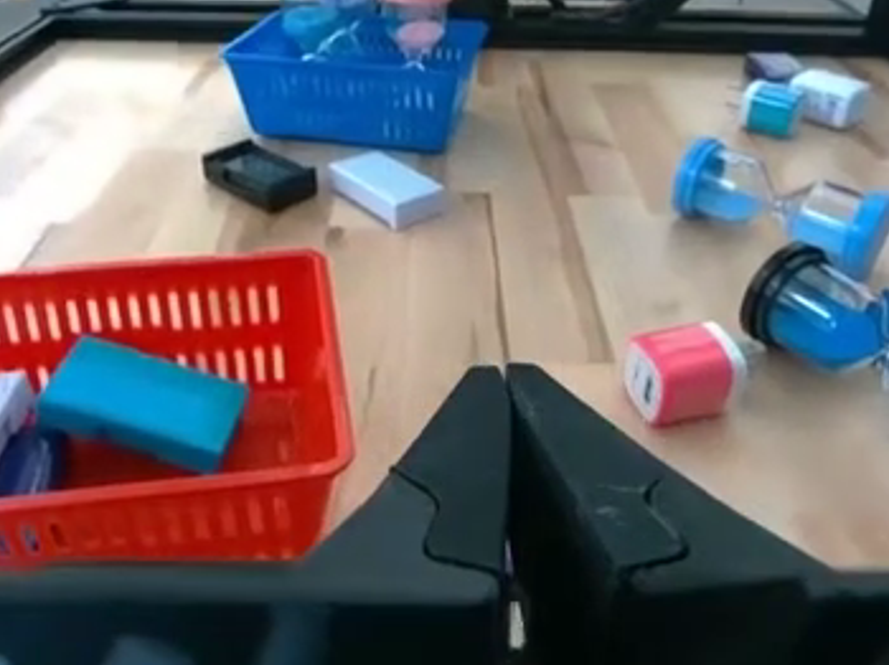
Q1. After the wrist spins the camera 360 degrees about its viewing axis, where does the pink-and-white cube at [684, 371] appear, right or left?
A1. right

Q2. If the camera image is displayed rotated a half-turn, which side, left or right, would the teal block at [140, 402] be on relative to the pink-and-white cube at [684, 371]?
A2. right

